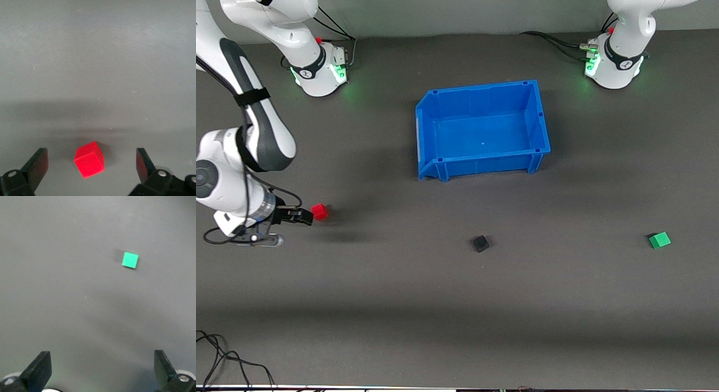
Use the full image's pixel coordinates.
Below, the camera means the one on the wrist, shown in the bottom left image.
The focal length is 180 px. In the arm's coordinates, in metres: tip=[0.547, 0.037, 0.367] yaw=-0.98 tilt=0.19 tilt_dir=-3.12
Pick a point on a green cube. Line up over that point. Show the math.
Green cube: pixel (130, 260)
Spot straight below the gripper: (123, 285)
Error right in the picture ≈ 0.022 m
Error up in the picture ≈ 0.074 m
Picture right, in the arm's axes = (cos(yaw), sin(yaw)) = (cos(-0.98), sin(-0.98)) = (0.557, -0.830)
Picture up, in the arm's axes = (-sin(yaw), cos(yaw)) = (0.830, 0.557)
Move = error right · picture right + error up · picture up = 0.022 · (0.557, -0.830) + 0.074 · (0.830, 0.557) = (0.074, 0.023) m
Target = tip + move = (0.547, 0.037) + (0.074, 0.023) = (0.621, 0.060) m
Distance to move = √(0.074² + 0.023²) = 0.077 m
Lined up before moving (within 0.02 m)? 0.077 ≥ 0.02, so no
